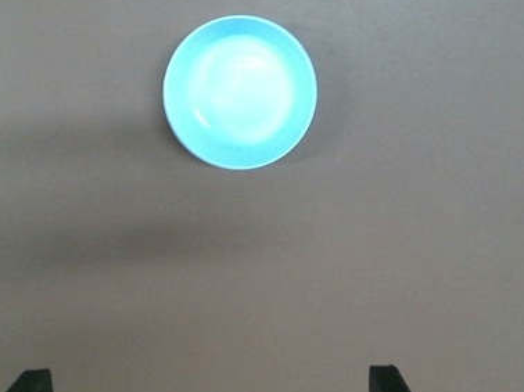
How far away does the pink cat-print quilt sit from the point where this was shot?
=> I can't see the pink cat-print quilt here.
Hey, how wide's the blue bowl?
=> Somewhere near 122 millimeters.
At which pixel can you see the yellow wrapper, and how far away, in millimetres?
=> The camera can't see the yellow wrapper from here.
